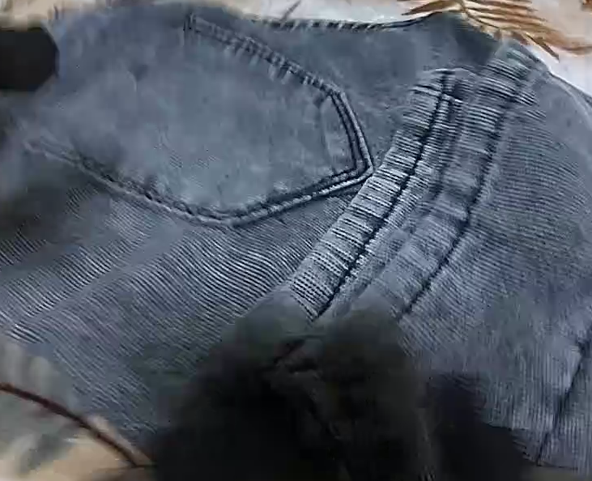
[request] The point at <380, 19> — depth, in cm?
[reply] 28.0 centimetres
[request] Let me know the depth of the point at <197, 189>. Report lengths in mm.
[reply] 179 millimetres
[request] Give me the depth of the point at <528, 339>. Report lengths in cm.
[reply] 12.4 centimetres
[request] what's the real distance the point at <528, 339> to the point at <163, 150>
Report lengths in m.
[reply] 0.149 metres
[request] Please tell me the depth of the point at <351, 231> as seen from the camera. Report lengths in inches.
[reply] 5.9 inches
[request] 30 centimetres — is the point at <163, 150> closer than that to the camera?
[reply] yes
